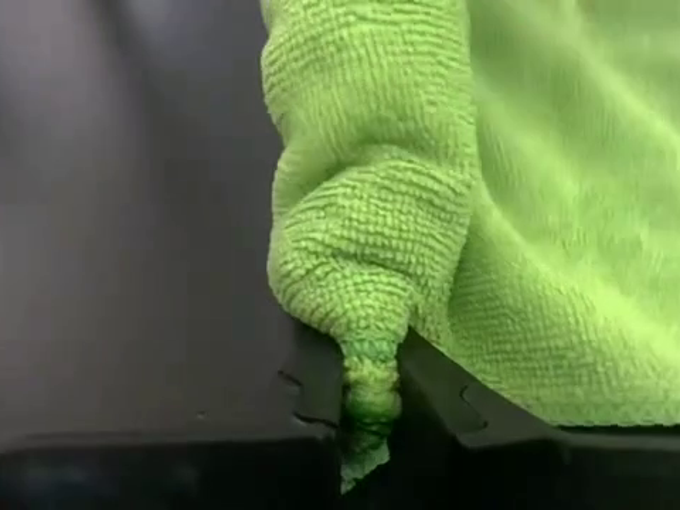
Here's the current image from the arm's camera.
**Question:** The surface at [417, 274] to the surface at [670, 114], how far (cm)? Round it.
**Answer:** 12 centimetres

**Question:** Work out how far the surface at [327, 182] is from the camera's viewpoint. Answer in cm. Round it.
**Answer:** 10 centimetres

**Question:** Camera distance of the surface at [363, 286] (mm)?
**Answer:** 91 millimetres

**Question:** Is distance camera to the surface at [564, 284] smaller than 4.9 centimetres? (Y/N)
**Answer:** N

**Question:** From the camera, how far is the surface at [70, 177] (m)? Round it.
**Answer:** 0.15 metres

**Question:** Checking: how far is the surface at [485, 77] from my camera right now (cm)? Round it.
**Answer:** 15 centimetres

